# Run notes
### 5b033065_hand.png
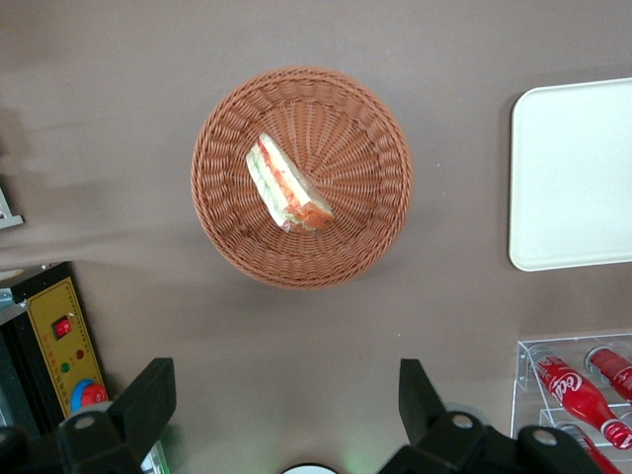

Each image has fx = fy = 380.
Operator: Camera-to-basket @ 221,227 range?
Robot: Approx. 21.2 inches
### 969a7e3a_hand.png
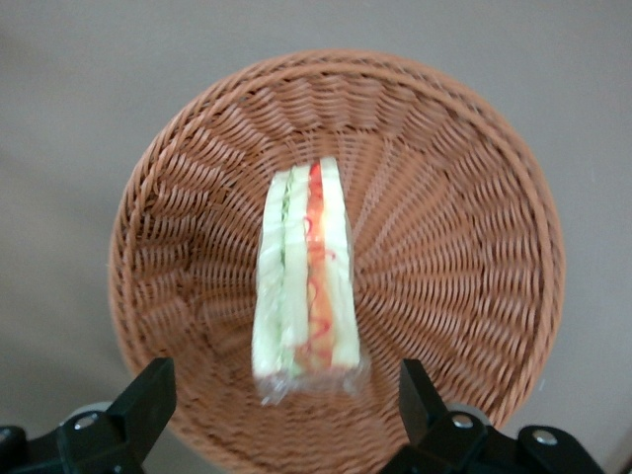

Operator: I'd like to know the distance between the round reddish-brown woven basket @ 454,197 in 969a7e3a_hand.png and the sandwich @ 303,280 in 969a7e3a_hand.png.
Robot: Approx. 5.8 inches
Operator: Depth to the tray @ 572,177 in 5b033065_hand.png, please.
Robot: Approx. 21.9 inches
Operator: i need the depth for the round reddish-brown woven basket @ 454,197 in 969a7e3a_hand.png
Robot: Approx. 11.0 inches
